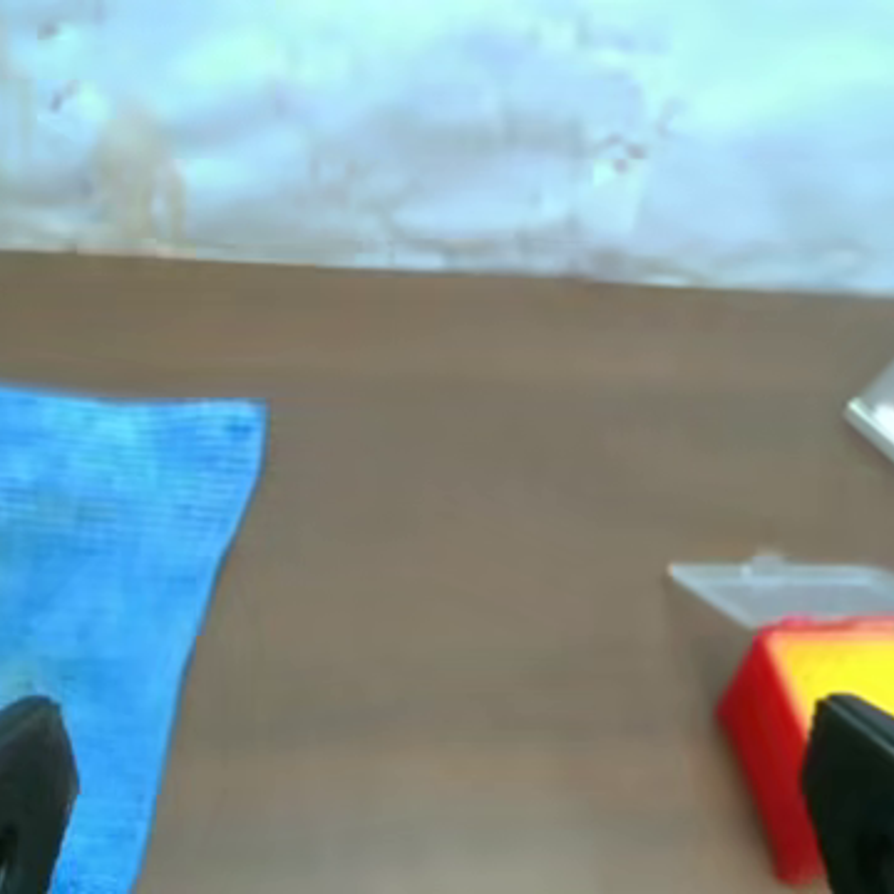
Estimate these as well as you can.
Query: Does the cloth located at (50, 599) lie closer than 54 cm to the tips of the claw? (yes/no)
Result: yes
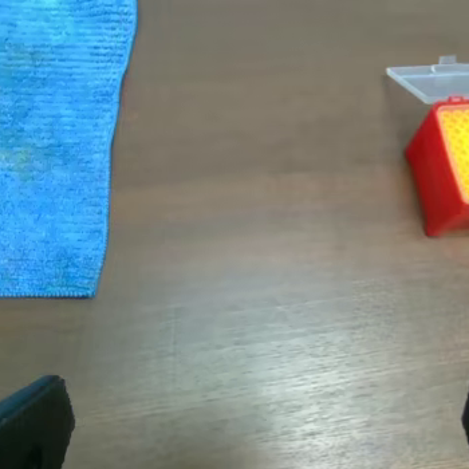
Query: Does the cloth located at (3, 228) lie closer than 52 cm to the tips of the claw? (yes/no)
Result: yes
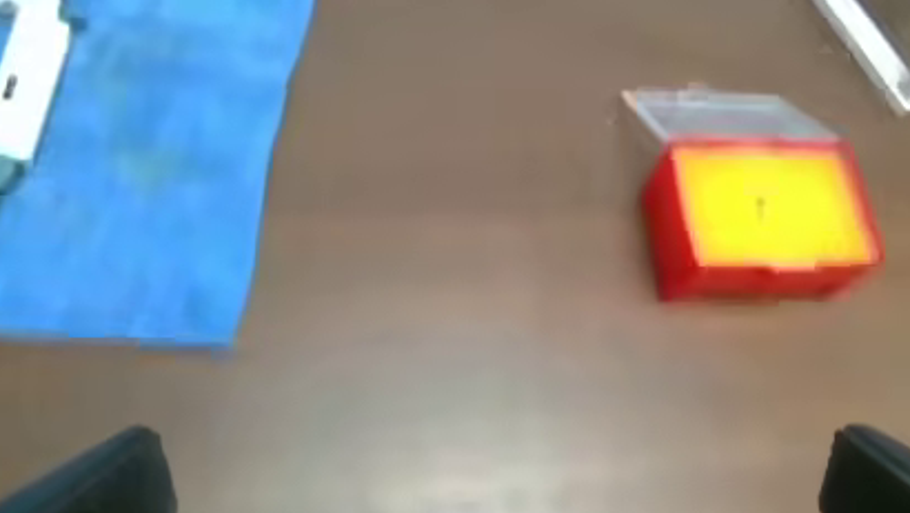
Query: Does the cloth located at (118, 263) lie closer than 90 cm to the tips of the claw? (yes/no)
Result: yes
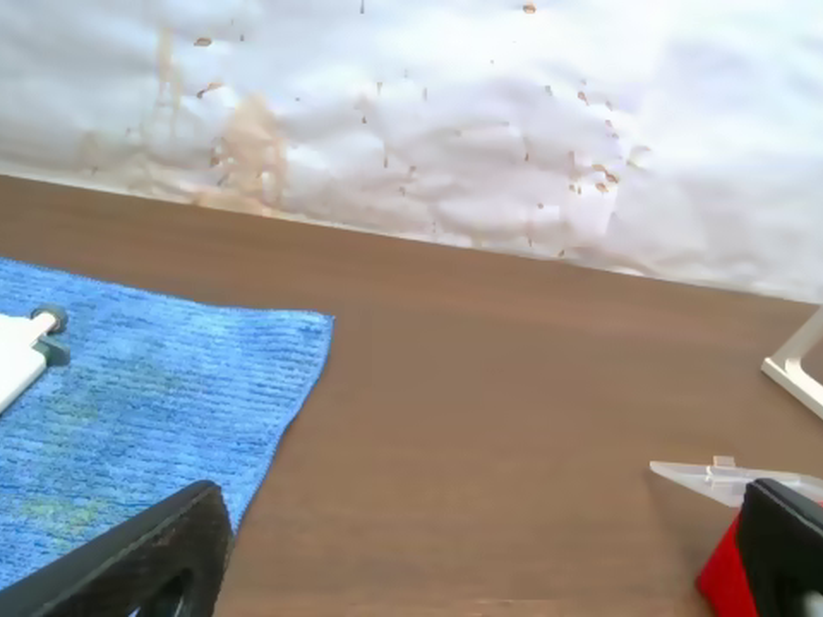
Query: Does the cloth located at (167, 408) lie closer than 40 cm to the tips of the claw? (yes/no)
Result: yes
